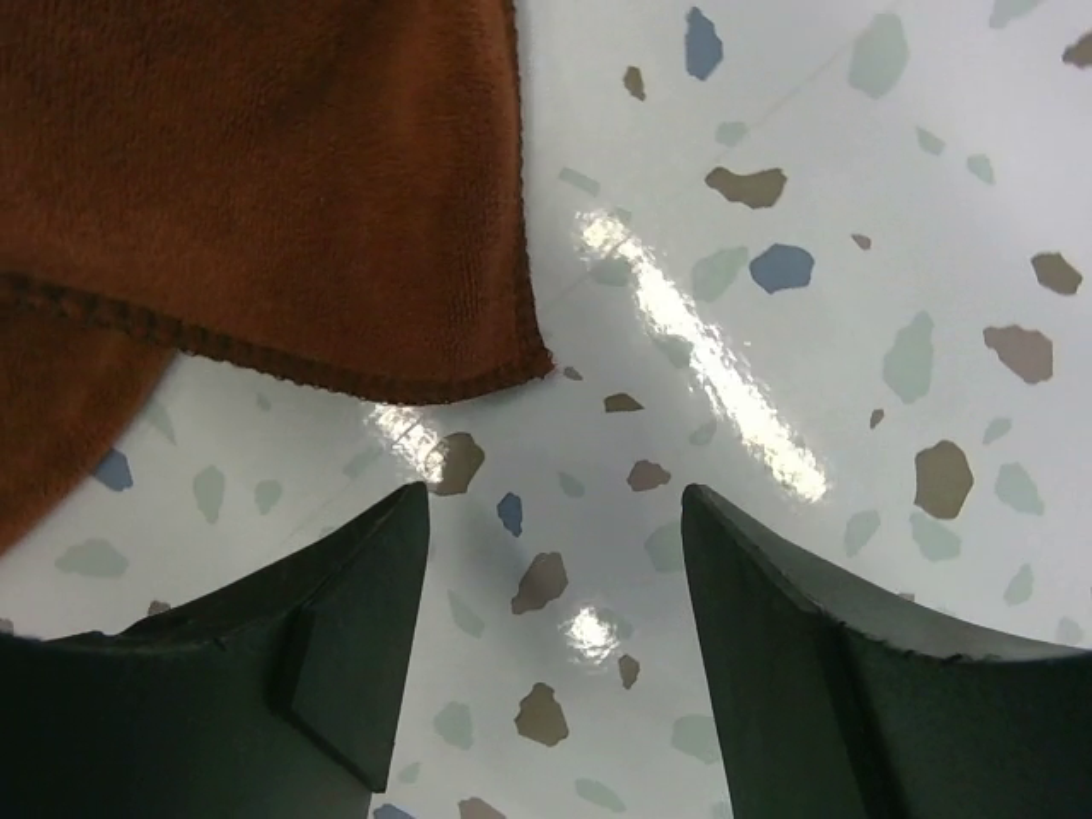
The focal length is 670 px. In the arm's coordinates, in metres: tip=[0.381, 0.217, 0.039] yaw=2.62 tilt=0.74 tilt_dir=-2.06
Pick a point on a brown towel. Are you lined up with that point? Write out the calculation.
Brown towel: at (270, 186)
Spot straight below the gripper: (557, 472)
Error right in the image ≈ -0.069 m
Error up in the image ≈ 0.072 m
Image right, in the arm's axes = (cos(yaw), sin(yaw)) = (cos(2.62), sin(2.62)) = (-0.867, 0.498)
Image up, in the arm's axes = (-sin(yaw), cos(yaw)) = (-0.498, -0.867)
Move = error right × image right + error up × image up = -0.069 × (-0.867, 0.498) + 0.072 × (-0.498, -0.867) = (0.024, -0.097) m
New position = tip + move = (0.381, 0.217) + (0.024, -0.097) = (0.405, 0.120) m
Length of the move = √(0.024² + (-0.097)²) = 0.100 m
Lined up (within 0.02 m)? 0.100 ≥ 0.02, so no
